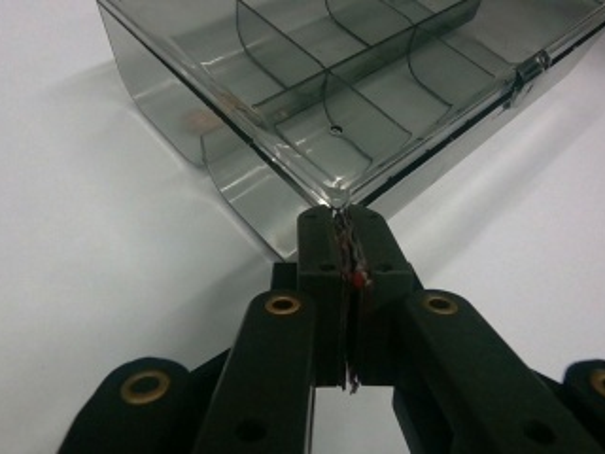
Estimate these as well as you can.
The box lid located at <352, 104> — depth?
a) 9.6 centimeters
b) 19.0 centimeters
b)
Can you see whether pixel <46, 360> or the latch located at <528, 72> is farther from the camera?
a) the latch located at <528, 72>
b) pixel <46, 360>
a)
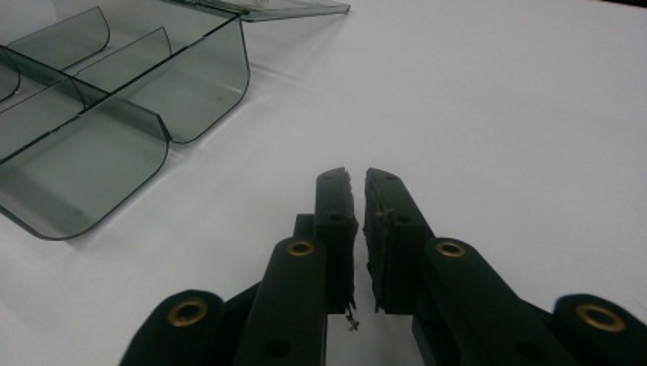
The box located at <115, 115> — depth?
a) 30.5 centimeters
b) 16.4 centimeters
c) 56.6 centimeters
b)
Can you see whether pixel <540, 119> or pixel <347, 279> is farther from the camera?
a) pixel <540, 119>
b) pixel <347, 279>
a)
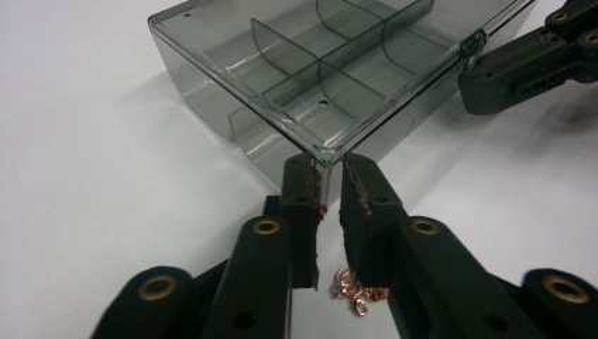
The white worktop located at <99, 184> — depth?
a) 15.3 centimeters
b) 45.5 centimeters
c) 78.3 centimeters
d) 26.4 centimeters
a)
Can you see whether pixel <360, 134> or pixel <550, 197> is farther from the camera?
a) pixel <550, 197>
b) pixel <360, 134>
a)
